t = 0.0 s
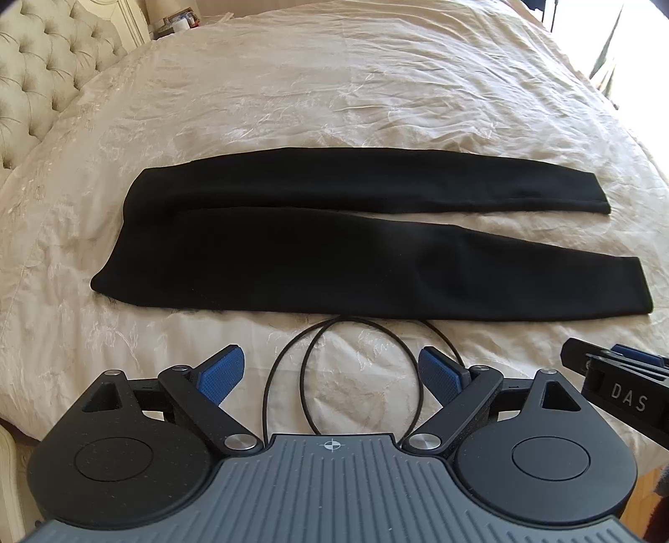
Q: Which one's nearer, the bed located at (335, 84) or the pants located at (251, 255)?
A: The pants sit closer.
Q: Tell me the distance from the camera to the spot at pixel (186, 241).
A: Maybe 37.3 centimetres.
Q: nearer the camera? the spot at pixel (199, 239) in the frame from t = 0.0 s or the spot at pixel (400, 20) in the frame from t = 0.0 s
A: The spot at pixel (199, 239) in the frame from t = 0.0 s sits closer.
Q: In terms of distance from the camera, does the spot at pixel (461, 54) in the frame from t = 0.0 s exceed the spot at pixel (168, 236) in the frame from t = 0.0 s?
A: Yes
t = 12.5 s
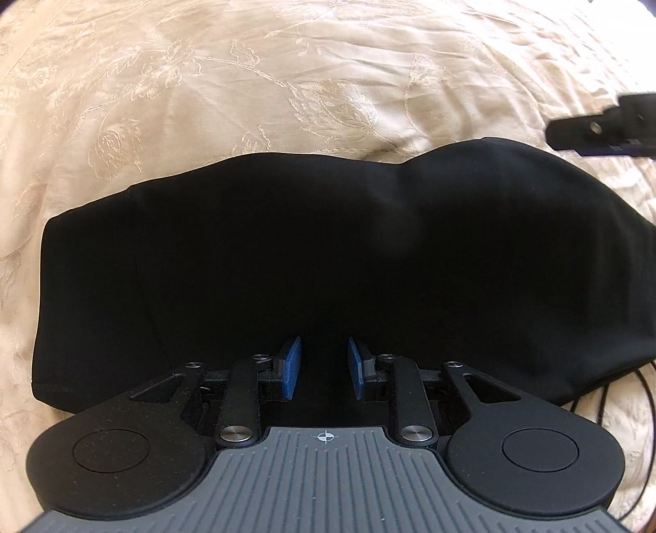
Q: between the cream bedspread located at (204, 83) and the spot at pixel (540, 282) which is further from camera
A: The cream bedspread located at (204, 83) lies farther out.
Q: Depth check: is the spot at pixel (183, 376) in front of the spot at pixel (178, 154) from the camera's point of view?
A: Yes
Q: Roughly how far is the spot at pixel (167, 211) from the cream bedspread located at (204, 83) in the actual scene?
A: Best guess: 11.6 centimetres.
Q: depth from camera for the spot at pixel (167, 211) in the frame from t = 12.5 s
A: Depth: 15.4 centimetres.
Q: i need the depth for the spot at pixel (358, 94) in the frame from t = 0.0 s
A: 52.1 centimetres or so.
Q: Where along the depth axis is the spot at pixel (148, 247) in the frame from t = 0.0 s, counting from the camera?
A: I'd say 38.2 centimetres.
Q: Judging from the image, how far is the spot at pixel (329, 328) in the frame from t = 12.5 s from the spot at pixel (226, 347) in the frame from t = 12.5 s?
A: Estimated: 5.2 centimetres.
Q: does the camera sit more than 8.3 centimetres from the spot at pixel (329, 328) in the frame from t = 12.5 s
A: Yes
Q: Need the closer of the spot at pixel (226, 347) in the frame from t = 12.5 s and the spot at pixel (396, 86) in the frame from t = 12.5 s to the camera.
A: The spot at pixel (226, 347) in the frame from t = 12.5 s is closer to the camera.
